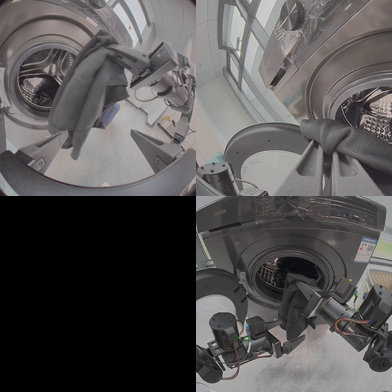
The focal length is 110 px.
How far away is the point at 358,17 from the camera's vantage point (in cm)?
9.8

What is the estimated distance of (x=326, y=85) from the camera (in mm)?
230

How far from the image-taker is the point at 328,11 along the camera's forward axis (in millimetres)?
117

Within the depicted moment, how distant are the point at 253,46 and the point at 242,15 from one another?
58.1 centimetres

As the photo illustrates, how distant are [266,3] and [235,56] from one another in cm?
201.7

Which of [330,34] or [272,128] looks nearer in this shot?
[330,34]

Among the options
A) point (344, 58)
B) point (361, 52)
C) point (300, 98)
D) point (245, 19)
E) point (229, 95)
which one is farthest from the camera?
point (229, 95)

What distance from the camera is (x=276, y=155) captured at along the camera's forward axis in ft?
1.104

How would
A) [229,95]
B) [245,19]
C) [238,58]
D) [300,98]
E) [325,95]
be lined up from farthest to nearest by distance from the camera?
[229,95] > [238,58] > [245,19] > [300,98] > [325,95]

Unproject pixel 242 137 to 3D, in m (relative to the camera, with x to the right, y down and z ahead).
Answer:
(-0.169, 0.129, 0.344)

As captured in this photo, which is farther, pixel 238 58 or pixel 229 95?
pixel 229 95

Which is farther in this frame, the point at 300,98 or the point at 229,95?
the point at 229,95

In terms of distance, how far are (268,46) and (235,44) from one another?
2.821m

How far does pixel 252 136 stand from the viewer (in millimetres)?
339

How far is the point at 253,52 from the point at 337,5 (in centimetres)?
218.5

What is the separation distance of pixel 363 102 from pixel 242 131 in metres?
0.559

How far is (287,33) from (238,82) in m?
3.739

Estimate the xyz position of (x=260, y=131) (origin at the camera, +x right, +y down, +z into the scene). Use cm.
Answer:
(-10.5, 10.4, 33.6)

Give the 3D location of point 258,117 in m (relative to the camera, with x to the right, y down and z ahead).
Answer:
(-1.199, 0.663, 3.737)

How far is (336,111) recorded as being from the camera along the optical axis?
25.0 cm

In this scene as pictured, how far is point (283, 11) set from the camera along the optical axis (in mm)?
164

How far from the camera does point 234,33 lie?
215.2 cm

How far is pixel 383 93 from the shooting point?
0.386 metres
